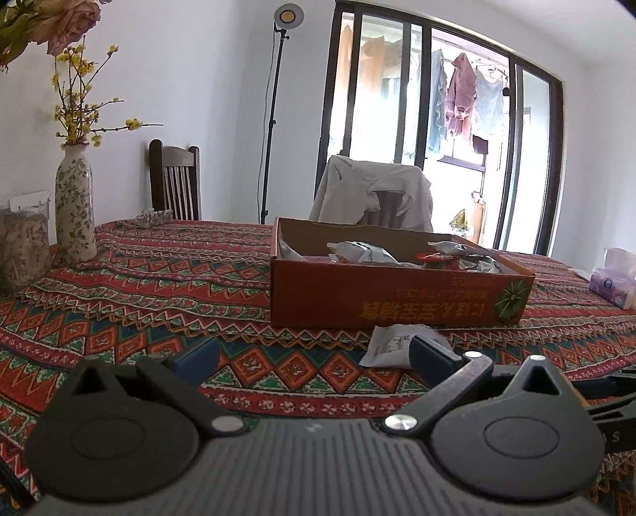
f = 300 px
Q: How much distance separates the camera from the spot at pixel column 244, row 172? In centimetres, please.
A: Approximately 187.8 centimetres.
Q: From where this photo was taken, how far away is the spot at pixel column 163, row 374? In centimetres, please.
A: It's about 7.6 centimetres away.
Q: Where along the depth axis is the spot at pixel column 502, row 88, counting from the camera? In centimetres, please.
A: Estimated at 244.4 centimetres.
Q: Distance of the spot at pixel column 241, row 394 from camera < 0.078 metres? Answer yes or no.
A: No
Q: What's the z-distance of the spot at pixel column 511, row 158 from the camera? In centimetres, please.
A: 205.2 centimetres from the camera.
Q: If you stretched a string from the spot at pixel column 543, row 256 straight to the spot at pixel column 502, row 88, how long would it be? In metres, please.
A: Roughly 2.891 metres in a straight line.
